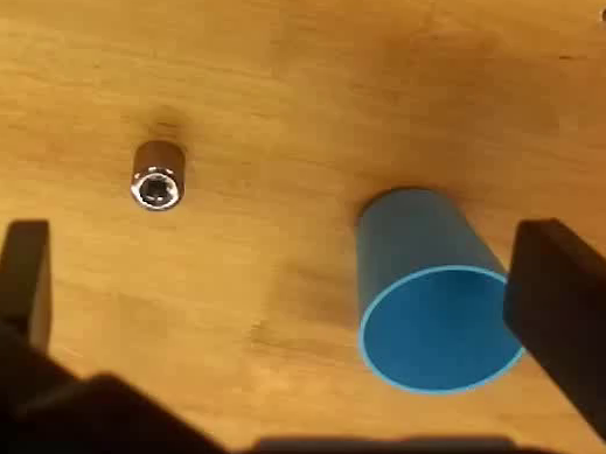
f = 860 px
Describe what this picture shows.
A wooden surface is seen from above with a cup and a small shiny metal socket on it, and dark gripper parts at the edges.
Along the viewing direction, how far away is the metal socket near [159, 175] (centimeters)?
About 42.3 centimetres from the camera.
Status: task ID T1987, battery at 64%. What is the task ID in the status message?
The task ID is T1987.
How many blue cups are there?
There is one blue cup.
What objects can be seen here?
A blue cup, a metal socket and dark gripper parts
